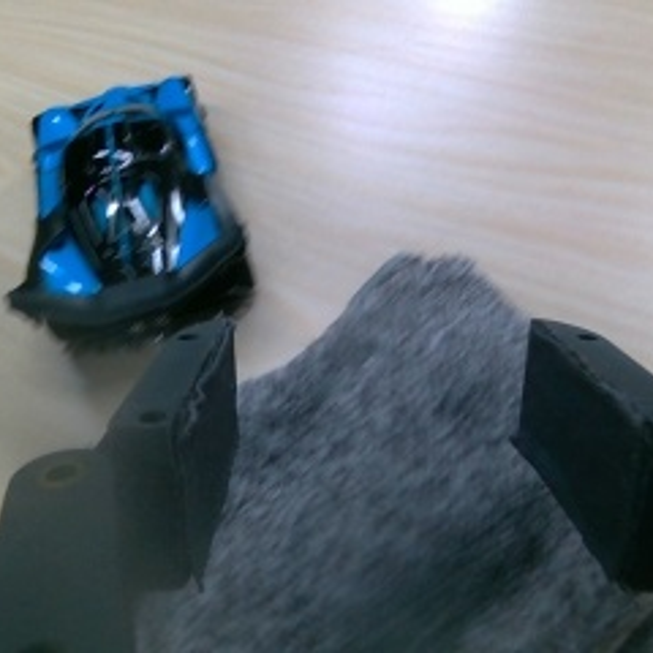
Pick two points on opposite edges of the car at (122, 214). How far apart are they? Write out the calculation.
True size ≈ 6.0 cm
Opposite edges: (33, 244), (217, 183)
Size in the image = sqrt((217 - 33)^2 + (244 - 183)^2) = 194 px
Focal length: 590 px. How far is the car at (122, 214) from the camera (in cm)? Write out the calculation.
Depth = focal length * true size / size in the image = 590 * 6.0 / 194 = 18.2 cm
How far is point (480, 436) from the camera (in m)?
0.147
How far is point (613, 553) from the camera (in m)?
0.076
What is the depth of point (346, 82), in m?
0.269
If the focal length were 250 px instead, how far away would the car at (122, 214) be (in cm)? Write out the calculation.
Depth = focal length * true size / size in the image = 250 * 6.0 / 194 = 7.7 cm
